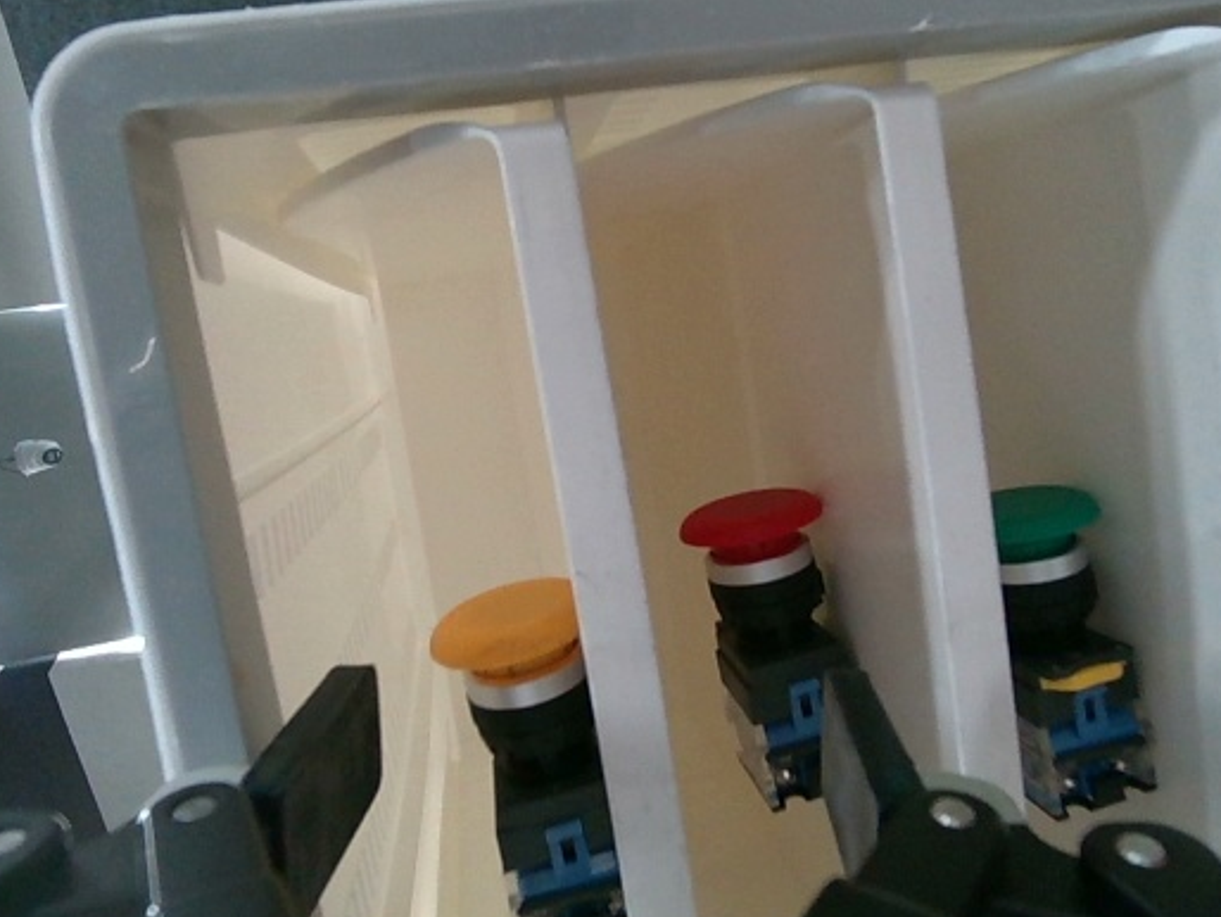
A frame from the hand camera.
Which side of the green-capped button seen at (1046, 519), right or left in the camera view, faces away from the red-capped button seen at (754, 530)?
right
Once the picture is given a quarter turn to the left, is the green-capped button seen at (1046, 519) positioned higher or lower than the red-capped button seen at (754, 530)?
higher
